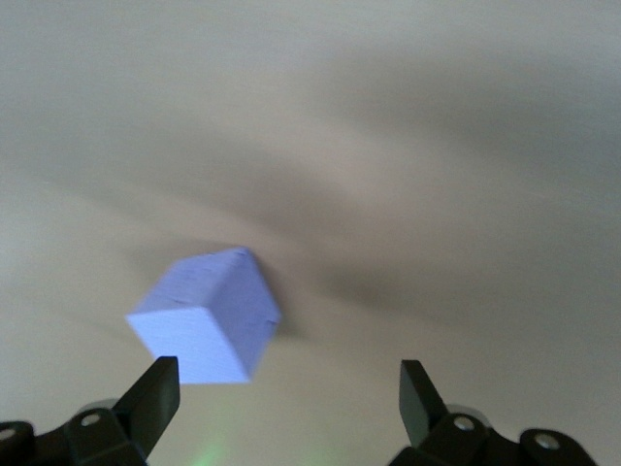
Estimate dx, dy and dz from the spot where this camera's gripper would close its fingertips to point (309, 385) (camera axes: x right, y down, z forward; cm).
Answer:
(0.7, 6.0, 14.4)

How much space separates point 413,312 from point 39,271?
309 millimetres

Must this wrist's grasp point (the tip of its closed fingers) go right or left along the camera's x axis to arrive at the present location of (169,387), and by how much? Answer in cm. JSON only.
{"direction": "left", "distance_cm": 4.4}

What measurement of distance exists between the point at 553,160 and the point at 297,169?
13.0 centimetres

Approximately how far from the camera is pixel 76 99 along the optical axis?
0.740 ft

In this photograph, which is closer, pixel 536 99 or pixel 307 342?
pixel 536 99

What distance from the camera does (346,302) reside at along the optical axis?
0.833 ft

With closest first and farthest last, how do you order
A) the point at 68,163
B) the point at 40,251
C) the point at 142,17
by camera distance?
the point at 142,17 < the point at 68,163 < the point at 40,251

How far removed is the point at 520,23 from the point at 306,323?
21.3cm

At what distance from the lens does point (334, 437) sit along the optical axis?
1.098 ft

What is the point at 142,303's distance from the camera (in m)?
0.230

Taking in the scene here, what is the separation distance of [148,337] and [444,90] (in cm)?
21.3

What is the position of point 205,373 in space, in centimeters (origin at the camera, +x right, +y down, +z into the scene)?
(-6.7, 8.4, 23.0)

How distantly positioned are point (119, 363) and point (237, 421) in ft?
0.414

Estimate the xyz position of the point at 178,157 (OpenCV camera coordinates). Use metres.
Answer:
(-0.083, -0.049, 0.229)

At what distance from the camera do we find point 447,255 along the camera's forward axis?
218 mm

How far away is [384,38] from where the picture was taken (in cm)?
17.1

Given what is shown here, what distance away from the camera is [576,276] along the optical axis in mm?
206

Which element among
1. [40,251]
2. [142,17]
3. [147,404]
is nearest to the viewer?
[147,404]

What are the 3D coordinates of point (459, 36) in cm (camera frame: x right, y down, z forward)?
(6.4, -8.8, 16.4)

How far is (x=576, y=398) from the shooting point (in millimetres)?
247

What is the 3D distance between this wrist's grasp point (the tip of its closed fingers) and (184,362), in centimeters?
9.6

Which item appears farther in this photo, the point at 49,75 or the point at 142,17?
the point at 49,75

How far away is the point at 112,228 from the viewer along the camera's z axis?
27.3 cm

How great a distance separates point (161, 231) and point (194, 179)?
5.4 cm

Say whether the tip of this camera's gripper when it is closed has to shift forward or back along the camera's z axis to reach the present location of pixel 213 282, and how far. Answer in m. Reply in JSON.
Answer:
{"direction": "forward", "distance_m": 0.057}

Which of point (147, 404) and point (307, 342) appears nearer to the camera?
point (147, 404)
